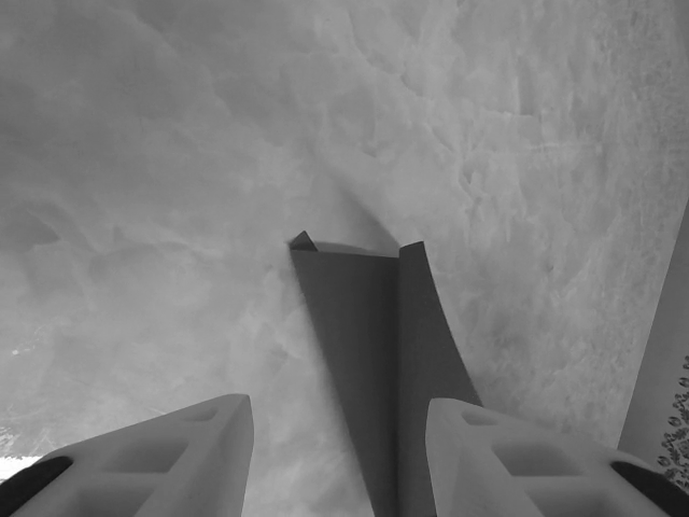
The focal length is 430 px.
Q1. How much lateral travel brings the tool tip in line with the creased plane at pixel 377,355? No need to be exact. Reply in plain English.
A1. My estimate is 20 millimetres right.

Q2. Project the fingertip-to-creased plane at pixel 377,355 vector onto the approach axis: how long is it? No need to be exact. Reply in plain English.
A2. 118 millimetres from the fingertips.

